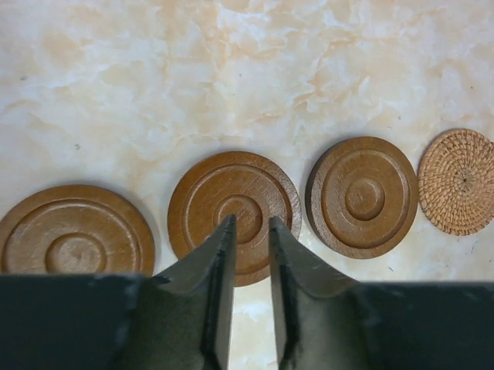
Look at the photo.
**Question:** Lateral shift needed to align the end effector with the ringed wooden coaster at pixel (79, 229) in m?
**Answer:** 0.125 m to the left

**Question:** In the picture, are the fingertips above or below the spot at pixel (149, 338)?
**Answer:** above

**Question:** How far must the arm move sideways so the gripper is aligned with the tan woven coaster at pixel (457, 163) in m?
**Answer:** 0.204 m to the right

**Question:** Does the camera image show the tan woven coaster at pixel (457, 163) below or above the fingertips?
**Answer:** above

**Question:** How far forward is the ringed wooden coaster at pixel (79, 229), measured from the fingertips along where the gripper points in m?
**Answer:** 0.033 m

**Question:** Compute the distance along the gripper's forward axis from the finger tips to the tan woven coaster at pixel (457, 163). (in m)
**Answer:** 0.129 m

